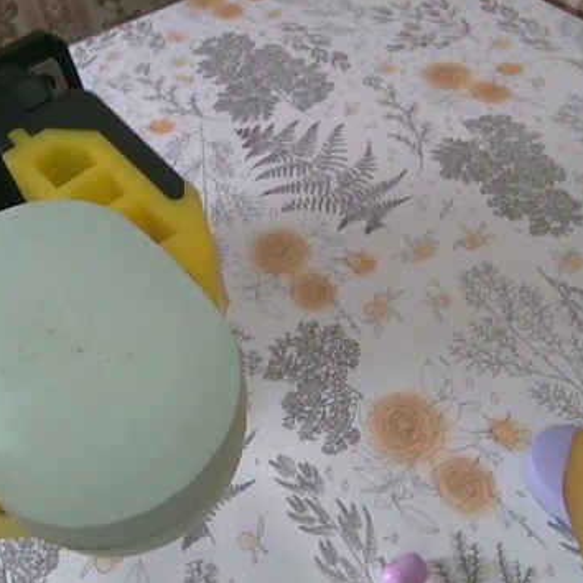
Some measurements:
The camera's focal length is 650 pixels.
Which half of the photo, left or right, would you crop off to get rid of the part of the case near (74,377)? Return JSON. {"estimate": "left"}
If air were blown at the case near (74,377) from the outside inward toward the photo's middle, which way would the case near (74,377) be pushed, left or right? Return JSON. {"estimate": "right"}
